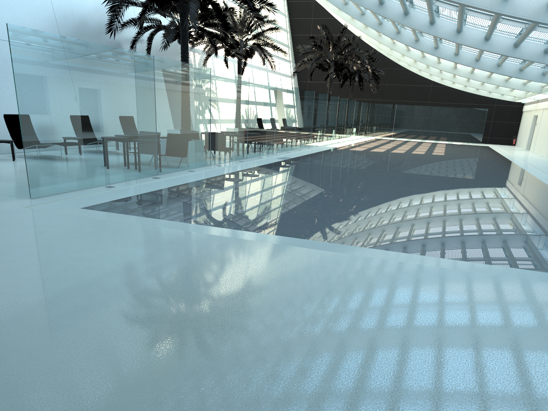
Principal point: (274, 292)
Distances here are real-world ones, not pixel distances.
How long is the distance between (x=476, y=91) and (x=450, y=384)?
40644 mm

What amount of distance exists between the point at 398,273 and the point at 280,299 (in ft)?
5.39

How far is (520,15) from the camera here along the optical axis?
10330 millimetres

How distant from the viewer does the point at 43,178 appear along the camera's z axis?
8.15 m

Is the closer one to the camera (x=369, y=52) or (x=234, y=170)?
(x=234, y=170)

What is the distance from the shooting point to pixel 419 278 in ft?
16.7

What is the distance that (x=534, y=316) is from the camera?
167 inches

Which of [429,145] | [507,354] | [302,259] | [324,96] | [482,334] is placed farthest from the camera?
[429,145]

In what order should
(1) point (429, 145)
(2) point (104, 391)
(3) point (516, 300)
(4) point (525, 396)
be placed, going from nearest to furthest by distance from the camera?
(2) point (104, 391), (4) point (525, 396), (3) point (516, 300), (1) point (429, 145)

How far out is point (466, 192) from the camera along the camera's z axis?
38.4ft

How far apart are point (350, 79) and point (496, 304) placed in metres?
30.5

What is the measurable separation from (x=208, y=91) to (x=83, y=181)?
222 inches

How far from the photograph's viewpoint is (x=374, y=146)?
92.4 feet

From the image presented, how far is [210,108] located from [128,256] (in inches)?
373

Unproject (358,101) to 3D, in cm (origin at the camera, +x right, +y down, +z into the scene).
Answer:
(625, -1402, 3435)

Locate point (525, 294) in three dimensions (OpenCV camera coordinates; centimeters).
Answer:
(258, 2, 478)

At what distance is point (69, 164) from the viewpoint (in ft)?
28.4

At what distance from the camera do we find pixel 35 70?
7635mm

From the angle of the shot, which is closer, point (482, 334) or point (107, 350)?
point (107, 350)

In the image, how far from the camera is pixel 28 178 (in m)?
7.86

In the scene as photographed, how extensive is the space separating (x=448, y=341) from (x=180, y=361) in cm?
208

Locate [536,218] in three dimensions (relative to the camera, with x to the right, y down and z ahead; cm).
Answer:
(507, -143, 901)

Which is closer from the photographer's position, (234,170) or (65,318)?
(65,318)
